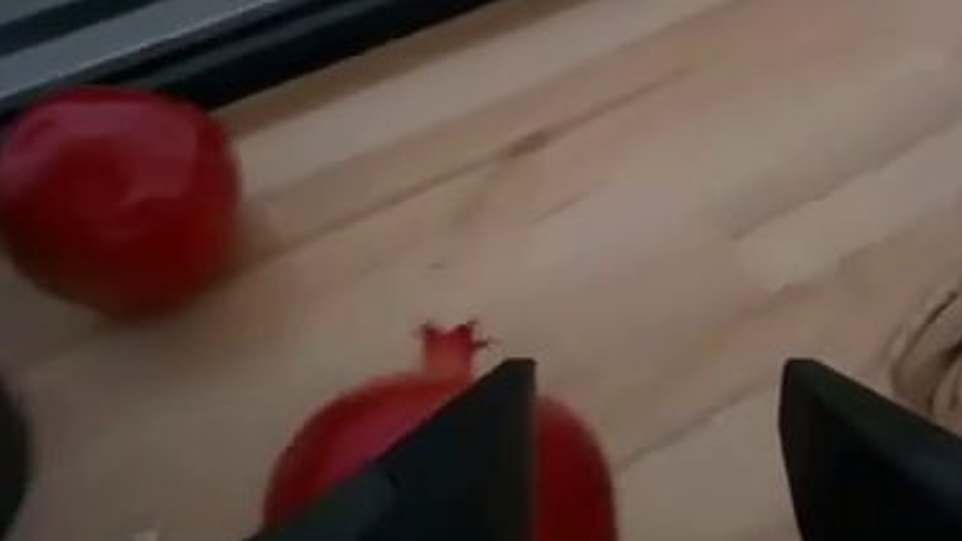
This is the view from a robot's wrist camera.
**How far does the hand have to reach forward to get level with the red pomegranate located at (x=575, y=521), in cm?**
4.4

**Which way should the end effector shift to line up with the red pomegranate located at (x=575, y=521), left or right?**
left

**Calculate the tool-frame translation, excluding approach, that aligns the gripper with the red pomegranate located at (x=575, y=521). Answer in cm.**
left by 1.4; down by 5.4

